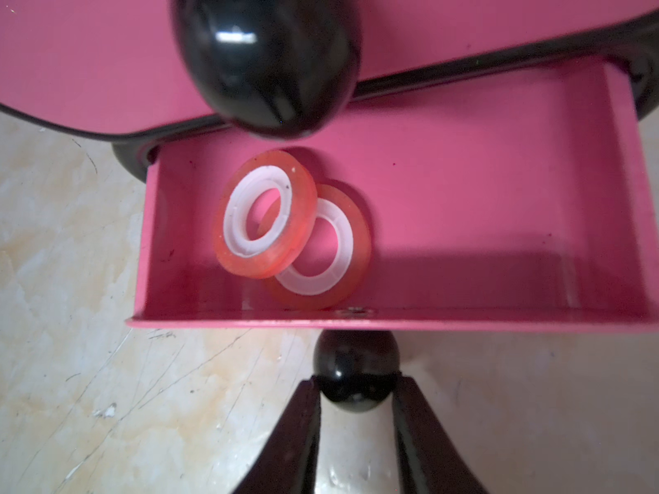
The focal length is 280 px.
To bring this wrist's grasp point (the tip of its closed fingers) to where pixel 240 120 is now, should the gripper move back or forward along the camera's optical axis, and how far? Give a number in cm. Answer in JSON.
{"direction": "back", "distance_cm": 4.1}

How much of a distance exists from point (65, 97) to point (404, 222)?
111mm

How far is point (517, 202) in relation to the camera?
9.8cm

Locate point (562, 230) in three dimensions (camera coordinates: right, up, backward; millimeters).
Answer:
(85, 5, -93)

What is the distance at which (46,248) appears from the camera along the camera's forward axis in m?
0.206

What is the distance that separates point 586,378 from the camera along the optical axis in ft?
0.310

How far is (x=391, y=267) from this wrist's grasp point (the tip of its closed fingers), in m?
0.048

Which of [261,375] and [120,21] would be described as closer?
[120,21]

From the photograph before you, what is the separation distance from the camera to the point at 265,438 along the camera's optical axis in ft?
0.420

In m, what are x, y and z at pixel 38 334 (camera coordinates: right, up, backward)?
(-0.179, -0.050, -0.189)

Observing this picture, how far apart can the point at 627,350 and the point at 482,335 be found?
49 mm

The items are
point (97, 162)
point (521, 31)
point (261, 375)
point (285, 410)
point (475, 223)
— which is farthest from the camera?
point (97, 162)

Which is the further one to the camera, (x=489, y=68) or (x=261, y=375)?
(x=261, y=375)

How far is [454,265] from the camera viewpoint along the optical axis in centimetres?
10.4

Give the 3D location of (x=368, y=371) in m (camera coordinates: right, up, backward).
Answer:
(0.013, -0.036, -0.087)

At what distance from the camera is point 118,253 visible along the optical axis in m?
0.184

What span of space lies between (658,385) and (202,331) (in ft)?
0.630

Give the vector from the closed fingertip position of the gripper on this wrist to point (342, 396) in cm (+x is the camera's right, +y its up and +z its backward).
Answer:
(-0.5, 0.6, 0.7)

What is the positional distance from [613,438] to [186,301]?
169 millimetres

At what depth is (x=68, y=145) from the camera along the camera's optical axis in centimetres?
22.9

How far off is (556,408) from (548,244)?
56mm

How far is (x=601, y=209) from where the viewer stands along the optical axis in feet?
0.268

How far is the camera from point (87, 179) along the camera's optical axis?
21.1 centimetres

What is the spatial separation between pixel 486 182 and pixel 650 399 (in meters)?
0.090

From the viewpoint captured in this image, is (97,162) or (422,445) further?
(97,162)

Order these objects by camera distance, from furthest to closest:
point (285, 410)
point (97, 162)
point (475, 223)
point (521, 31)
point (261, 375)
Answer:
point (97, 162)
point (261, 375)
point (475, 223)
point (285, 410)
point (521, 31)

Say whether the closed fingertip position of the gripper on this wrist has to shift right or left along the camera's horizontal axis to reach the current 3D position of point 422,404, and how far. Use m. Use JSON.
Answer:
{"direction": "right", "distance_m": 0.019}
